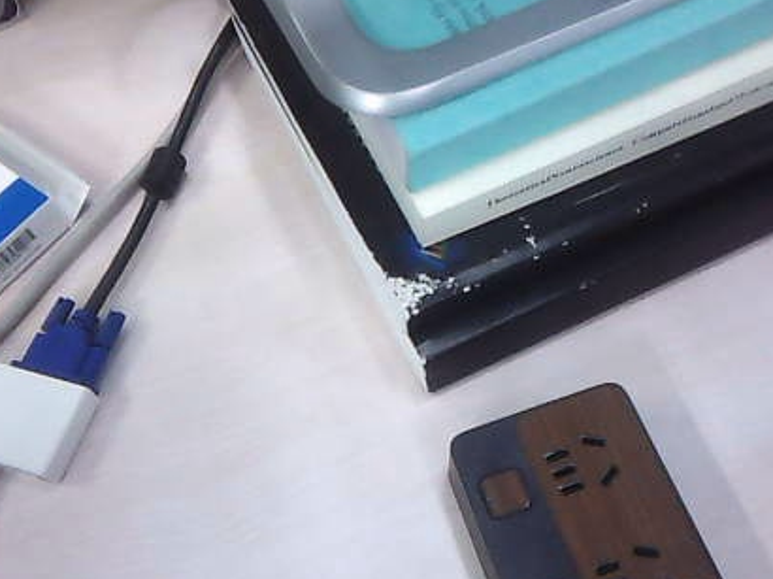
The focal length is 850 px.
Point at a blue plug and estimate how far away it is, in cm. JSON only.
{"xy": [70, 346], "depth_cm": 35.9}
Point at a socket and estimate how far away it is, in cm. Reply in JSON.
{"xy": [577, 519], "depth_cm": 29.8}
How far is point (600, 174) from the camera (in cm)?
34.0
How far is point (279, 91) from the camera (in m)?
0.369
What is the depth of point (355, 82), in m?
0.298
